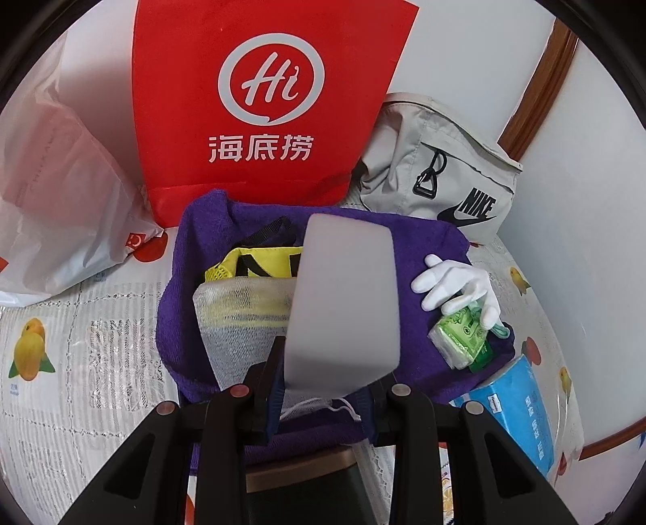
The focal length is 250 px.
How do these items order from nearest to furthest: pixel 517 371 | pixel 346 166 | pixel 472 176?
1. pixel 517 371
2. pixel 346 166
3. pixel 472 176

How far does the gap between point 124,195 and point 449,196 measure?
0.37 m

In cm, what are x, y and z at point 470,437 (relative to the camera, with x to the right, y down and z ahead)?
(4.4, 4.6, 5.1)

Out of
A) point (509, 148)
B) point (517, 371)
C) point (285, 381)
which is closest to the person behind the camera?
point (285, 381)

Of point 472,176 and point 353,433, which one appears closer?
point 353,433

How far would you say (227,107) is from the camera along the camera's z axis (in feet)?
0.50

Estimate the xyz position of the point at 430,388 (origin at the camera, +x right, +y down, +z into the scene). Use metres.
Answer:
(0.101, 0.097, 0.193)

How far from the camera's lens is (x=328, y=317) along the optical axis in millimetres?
61

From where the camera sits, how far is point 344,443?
5.10 inches

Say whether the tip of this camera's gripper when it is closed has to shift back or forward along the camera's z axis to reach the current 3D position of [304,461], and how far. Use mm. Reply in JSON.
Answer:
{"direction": "back", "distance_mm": 29}

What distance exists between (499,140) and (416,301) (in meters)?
0.56

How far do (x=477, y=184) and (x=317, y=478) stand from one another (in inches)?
14.78

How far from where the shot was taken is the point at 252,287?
173 millimetres

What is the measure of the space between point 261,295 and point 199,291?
4.6 cm

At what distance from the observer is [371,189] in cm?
31.5

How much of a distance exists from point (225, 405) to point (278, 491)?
0.213 ft

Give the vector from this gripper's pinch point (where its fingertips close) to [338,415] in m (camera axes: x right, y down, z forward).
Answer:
(0.015, 0.066, 0.035)

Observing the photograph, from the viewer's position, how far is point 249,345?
167mm

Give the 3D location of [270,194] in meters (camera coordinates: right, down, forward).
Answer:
(-0.050, -0.089, 0.243)

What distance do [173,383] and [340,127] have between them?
26.4cm

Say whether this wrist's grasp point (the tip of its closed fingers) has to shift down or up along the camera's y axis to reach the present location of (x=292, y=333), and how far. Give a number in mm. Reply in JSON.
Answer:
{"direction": "up", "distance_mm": 22}

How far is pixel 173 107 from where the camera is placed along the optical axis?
0.13 meters

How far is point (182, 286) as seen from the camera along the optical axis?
0.16m

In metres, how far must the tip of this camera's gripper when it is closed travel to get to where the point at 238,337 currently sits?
0.07

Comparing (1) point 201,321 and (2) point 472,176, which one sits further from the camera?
(2) point 472,176

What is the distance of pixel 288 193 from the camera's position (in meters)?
0.25

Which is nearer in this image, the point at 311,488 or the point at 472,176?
the point at 311,488
